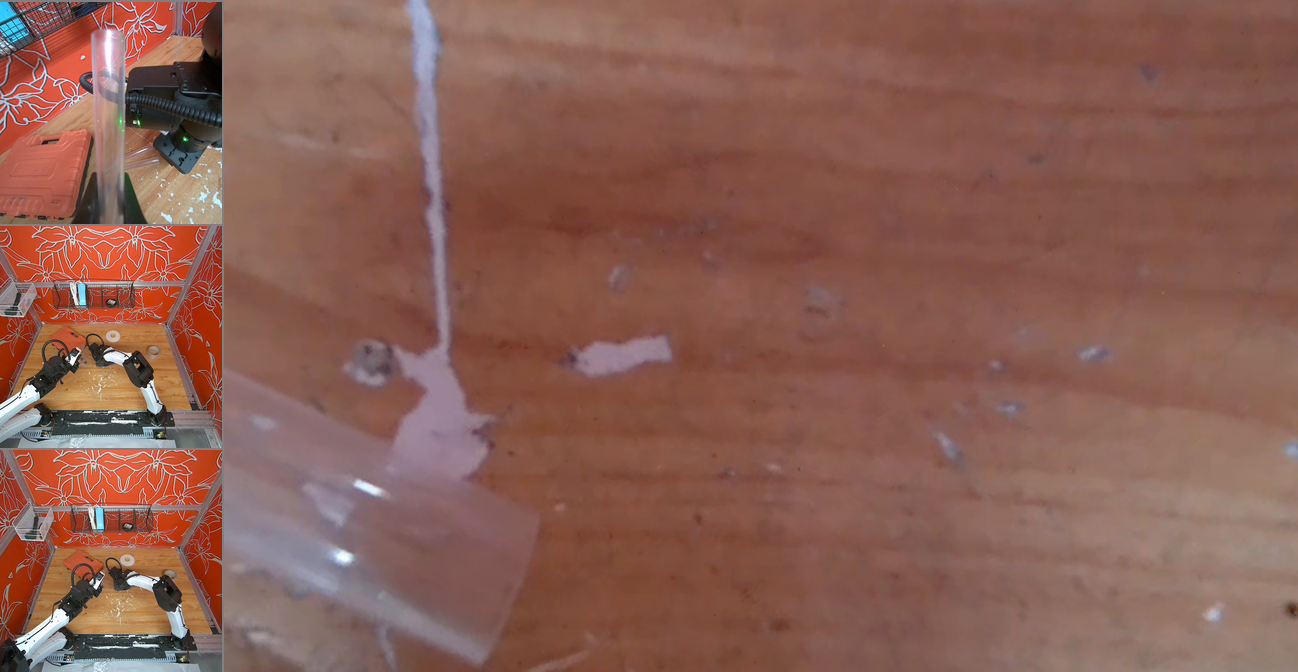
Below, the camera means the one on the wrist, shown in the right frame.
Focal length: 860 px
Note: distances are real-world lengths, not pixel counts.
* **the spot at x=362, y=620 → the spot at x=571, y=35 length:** 64 mm
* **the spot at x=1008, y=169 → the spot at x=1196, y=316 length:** 27 mm
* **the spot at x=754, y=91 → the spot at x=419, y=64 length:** 36 mm
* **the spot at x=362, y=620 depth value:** 88 mm
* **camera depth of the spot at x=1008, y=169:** 101 mm
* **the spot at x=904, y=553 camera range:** 102 mm
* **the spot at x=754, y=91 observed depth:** 94 mm
